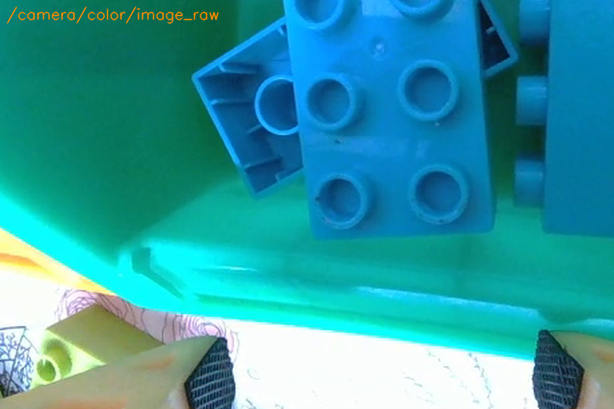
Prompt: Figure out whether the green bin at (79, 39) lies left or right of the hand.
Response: Left for the green bin at (79, 39).

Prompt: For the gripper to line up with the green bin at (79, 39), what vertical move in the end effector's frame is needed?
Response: 0.053 m up.

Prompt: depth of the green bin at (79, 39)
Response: About 0.086 m from the camera.

